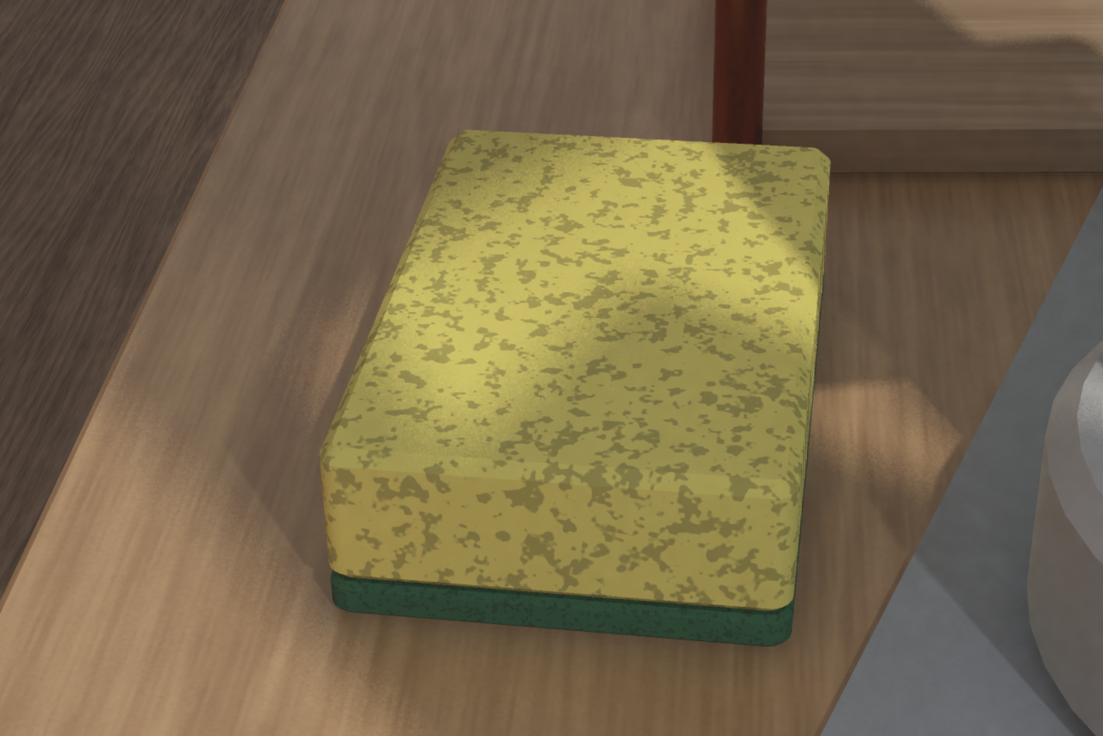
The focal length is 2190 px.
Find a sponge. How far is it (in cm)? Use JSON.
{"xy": [588, 392], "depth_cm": 33.1}
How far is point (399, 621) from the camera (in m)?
0.333
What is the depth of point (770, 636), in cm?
32.4
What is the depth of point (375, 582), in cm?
33.1
